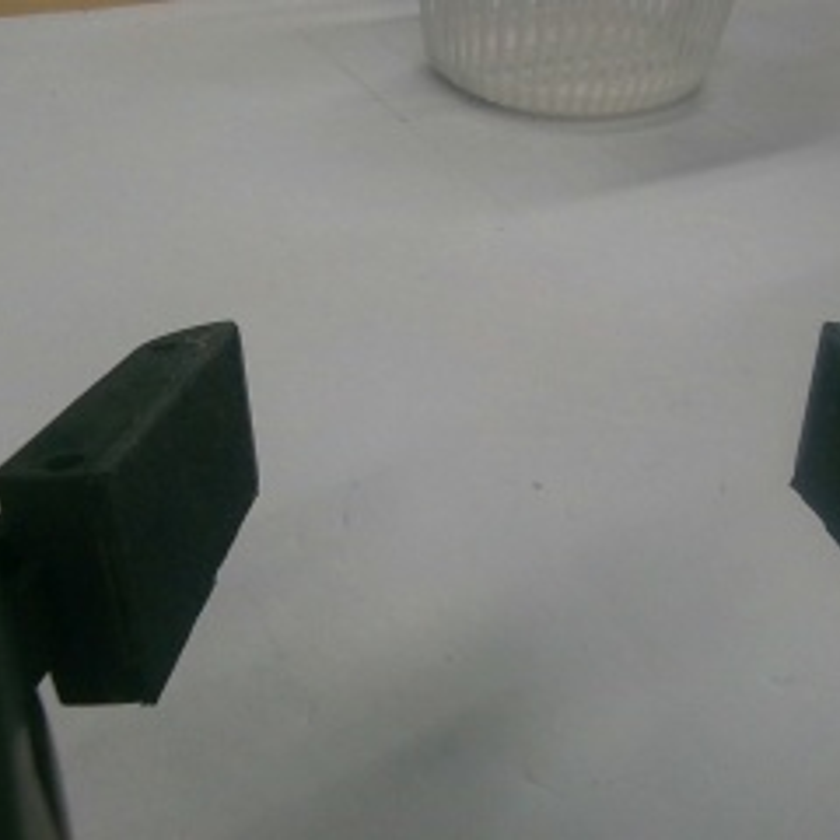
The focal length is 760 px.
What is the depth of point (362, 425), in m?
0.178
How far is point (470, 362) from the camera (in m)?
0.197
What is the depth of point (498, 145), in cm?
28.2
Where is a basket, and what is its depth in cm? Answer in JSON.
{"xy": [572, 54], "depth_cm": 27.8}
